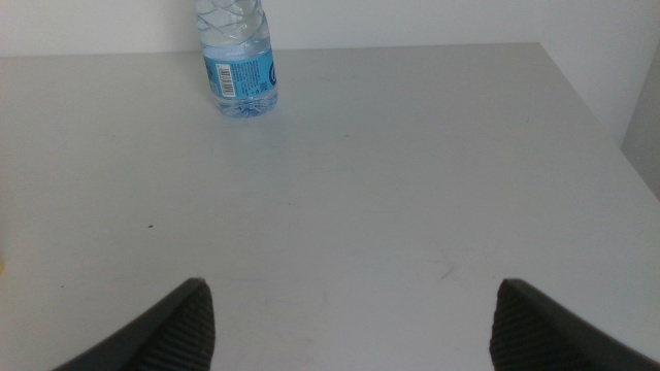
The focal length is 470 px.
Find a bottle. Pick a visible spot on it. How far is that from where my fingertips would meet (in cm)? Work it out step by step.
Where the fingertips would meet: pixel (356, 309), depth ≈ 11.9 cm
Bottle: pixel (232, 24), depth ≈ 41.4 cm
Ahead = object depth - fingertip depth = 41.4 - 11.9 = 29.5 cm
Right of the fingertips ≈ -9.3 cm
Down from the fingertips ≈ -17.4 cm
Straight-line distance = √(ahead² + right² + down²) = √(29.5² + (-9.3)² + (-17.4)²) = 35.5 cm
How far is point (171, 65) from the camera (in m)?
0.585
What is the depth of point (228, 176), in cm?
39.3
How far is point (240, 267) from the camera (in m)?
0.311
